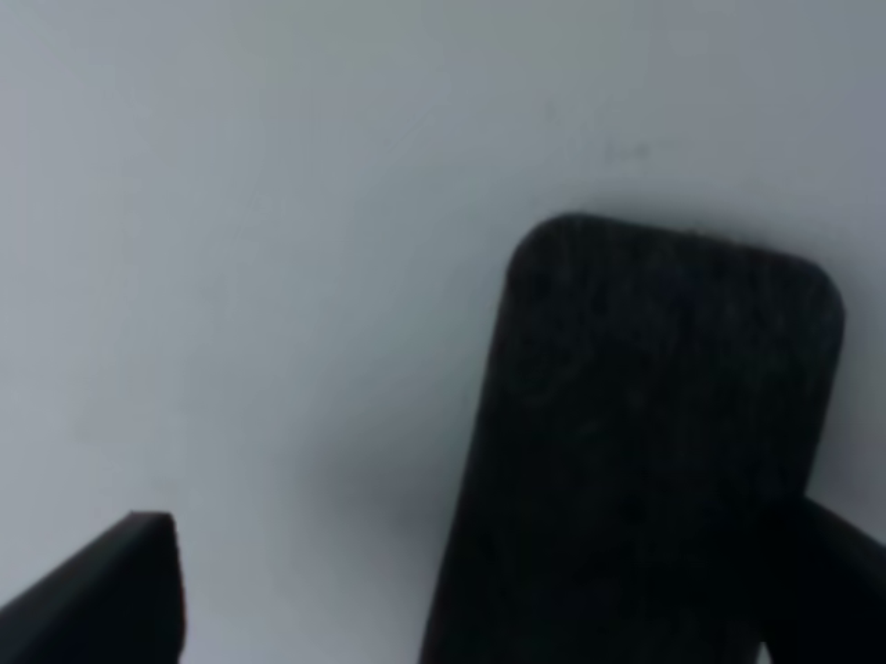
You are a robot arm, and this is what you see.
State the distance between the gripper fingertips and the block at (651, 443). 30mm
